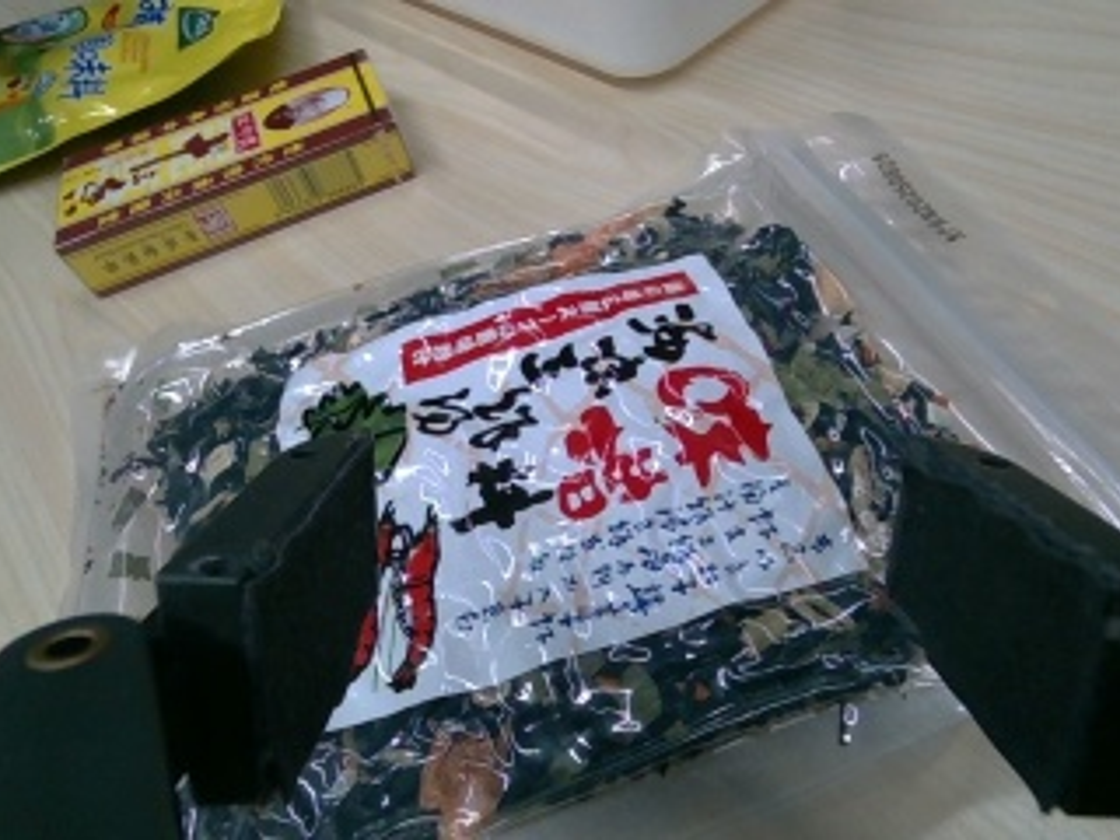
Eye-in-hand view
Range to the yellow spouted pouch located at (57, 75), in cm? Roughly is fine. Around 33 centimetres.
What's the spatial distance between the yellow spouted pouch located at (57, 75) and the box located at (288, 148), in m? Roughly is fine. Around 0.16 metres.
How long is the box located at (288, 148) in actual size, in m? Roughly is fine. Around 0.12 metres.
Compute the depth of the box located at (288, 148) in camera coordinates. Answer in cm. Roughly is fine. Around 26 centimetres.
